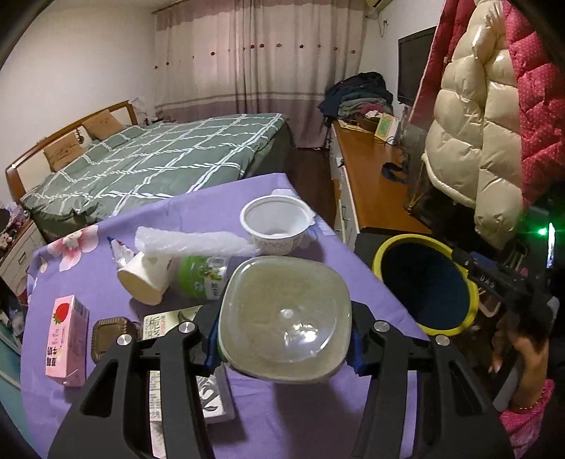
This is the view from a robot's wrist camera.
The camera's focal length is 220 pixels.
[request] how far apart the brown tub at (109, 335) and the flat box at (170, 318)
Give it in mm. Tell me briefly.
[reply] Around 86 millimetres.
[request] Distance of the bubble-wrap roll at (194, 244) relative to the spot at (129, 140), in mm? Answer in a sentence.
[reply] I get 2395 millimetres.
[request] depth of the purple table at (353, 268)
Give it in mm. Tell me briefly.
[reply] Roughly 278 millimetres.
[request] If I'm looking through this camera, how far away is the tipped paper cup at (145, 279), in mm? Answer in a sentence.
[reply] The tipped paper cup at (145, 279) sits about 200 millimetres away.
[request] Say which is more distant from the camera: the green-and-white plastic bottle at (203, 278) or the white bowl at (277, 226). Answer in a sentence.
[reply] It would be the white bowl.
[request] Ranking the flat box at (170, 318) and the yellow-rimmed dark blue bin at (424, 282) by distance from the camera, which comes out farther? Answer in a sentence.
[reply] I'd go with the yellow-rimmed dark blue bin.
